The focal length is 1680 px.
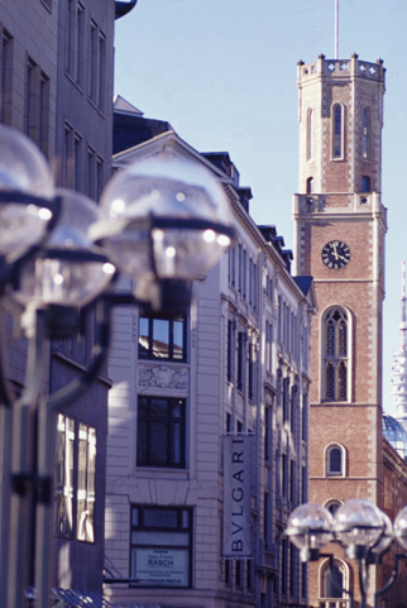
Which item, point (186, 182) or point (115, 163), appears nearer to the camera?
point (186, 182)

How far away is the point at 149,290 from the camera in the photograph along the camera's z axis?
25.6 ft

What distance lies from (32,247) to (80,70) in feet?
103

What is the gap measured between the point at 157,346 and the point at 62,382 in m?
20.6

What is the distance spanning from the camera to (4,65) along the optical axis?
31.7 meters

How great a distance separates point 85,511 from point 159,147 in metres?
20.8

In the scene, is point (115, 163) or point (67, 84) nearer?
point (67, 84)

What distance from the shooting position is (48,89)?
34.6 m

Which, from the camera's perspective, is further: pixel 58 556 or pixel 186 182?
pixel 58 556

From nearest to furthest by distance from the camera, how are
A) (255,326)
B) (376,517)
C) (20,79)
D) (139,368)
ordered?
1. (376,517)
2. (20,79)
3. (139,368)
4. (255,326)

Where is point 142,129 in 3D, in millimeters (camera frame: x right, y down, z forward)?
(-2183, -6212, 60111)

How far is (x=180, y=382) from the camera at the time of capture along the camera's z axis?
56.1 metres

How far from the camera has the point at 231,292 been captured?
59575 mm

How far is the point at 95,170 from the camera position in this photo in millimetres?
39967

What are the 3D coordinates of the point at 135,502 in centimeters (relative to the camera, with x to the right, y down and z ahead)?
(-221, 647, 5487)

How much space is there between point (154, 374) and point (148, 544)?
557 cm

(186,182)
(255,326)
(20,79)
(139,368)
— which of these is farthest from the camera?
(255,326)

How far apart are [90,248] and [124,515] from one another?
153 feet

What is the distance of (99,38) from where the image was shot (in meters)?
40.5

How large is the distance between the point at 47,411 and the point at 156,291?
0.78 meters

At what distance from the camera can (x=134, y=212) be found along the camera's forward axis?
7668mm

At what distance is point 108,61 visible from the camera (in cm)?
4126

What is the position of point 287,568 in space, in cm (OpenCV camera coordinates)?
(380, 1194, 7594)
